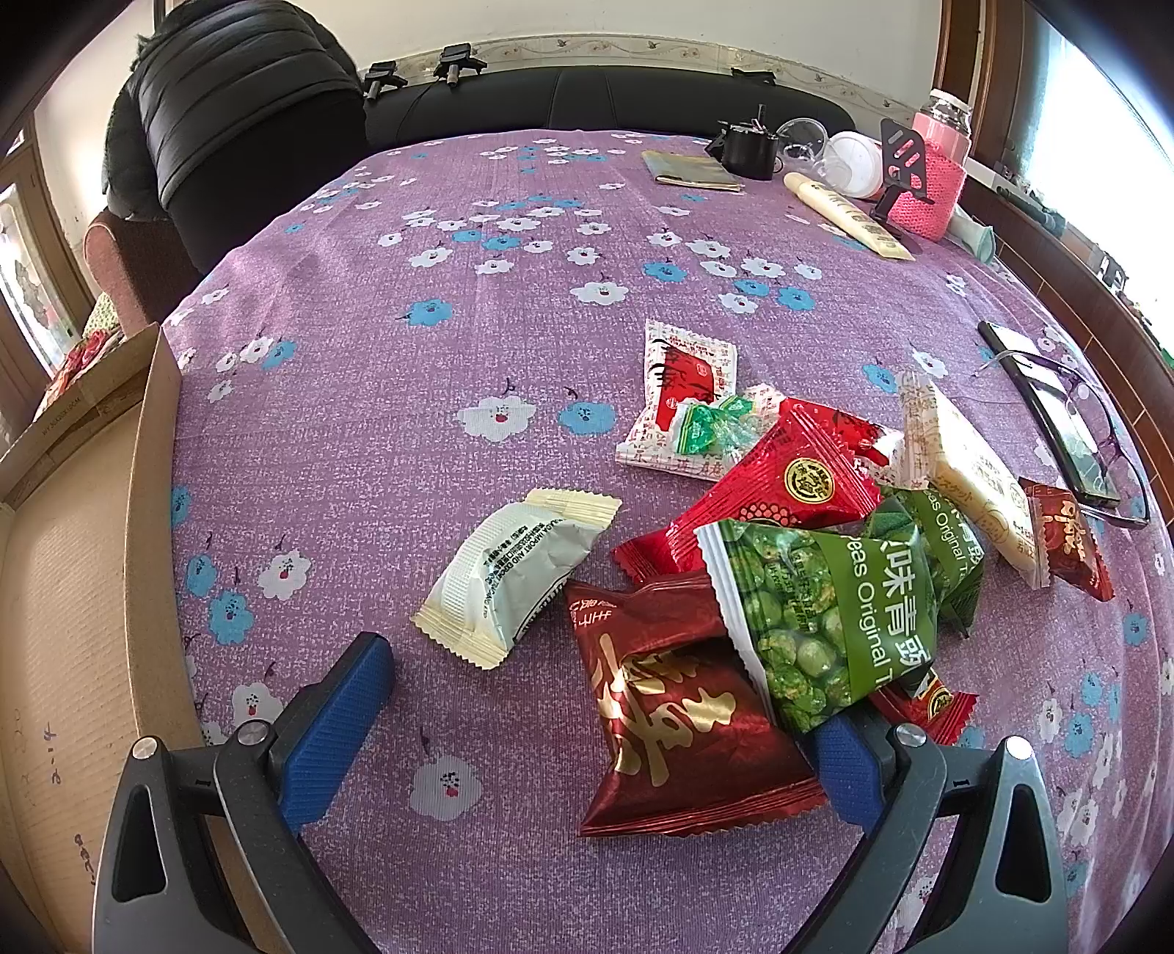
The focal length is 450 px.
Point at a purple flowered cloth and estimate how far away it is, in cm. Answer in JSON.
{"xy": [439, 352], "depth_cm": 18.0}
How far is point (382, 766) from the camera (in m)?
0.094
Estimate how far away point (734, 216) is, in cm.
27.0
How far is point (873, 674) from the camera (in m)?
0.067
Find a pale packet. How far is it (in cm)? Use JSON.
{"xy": [507, 579], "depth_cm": 10.6}
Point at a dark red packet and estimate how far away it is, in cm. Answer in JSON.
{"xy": [676, 712], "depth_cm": 7.7}
